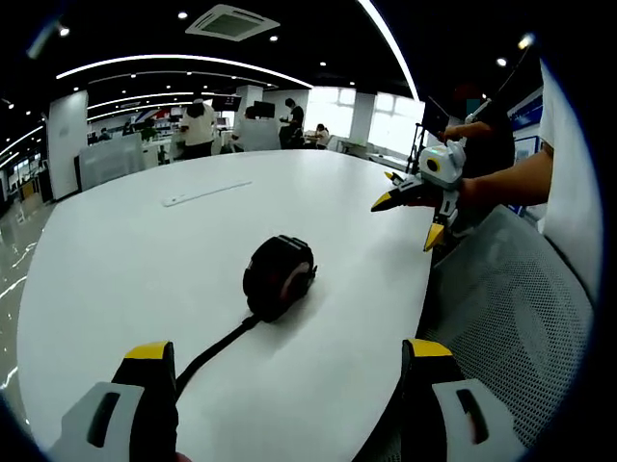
In this picture, how far from the camera is the tape measure at (279, 278) (centimetres)?
Answer:
20.0cm.
Is pixel (360, 167) at less than 260cm from the camera? Answer yes or no.
Answer:
Yes.
distance camera pixel (274, 391)
[centimetres]
Answer:
15.5cm.
Can you tell how far pixel (241, 296) is from the camera (centimetres)?
Answer:
24.9cm.
Check: pixel (422, 230) nearer than 100cm to camera? Answer yes or no.
Answer:
Yes.
Tell me if pixel (201, 211) is nearer to the camera than 100cm. Answer yes or no.
Answer:
Yes.
Tell me how far into the scene pixel (178, 222) sits, measured from the camera. [centimetres]
Answer:
38.1cm.
